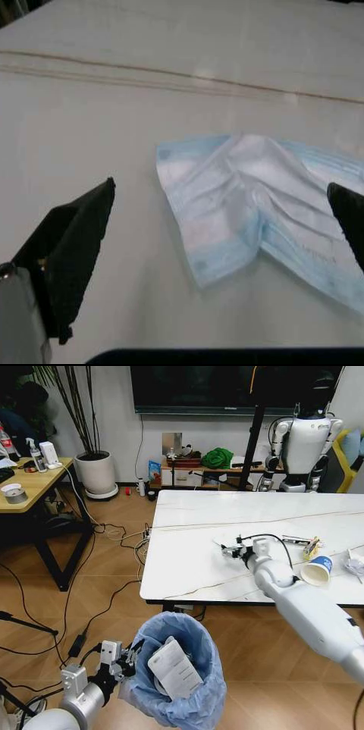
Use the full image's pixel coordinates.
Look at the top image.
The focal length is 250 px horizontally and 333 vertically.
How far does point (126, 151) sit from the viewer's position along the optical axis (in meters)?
0.196

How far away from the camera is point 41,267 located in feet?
0.229

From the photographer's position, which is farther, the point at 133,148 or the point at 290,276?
the point at 133,148

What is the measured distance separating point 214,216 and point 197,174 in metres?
0.032

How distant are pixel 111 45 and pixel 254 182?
23.0cm

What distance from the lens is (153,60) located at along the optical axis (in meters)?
0.287

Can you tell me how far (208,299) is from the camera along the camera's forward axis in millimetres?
129

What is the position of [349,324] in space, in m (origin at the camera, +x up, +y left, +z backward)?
(-0.055, -0.087, -0.121)

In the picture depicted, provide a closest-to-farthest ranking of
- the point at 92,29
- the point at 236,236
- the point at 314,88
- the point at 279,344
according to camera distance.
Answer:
1. the point at 279,344
2. the point at 236,236
3. the point at 314,88
4. the point at 92,29

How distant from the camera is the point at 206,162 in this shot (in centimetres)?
19.0

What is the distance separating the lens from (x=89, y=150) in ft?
0.642

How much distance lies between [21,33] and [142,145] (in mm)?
244

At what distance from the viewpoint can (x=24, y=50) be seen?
0.294 m

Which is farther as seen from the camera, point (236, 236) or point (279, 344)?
point (236, 236)

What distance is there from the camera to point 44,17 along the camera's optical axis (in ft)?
1.173

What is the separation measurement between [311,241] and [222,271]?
6.0cm

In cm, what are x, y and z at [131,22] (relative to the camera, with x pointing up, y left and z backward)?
(17.2, 7.2, -35.6)

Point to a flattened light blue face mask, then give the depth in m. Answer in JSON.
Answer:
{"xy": [264, 213], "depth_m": 0.162}
